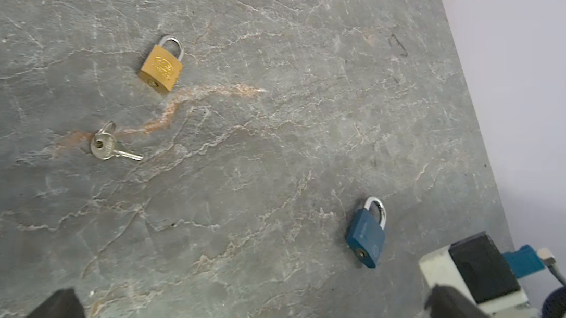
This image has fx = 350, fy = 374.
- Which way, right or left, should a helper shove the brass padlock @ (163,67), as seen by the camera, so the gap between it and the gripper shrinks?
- right
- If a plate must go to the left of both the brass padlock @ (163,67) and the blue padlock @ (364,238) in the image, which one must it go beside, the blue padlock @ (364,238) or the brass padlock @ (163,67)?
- the brass padlock
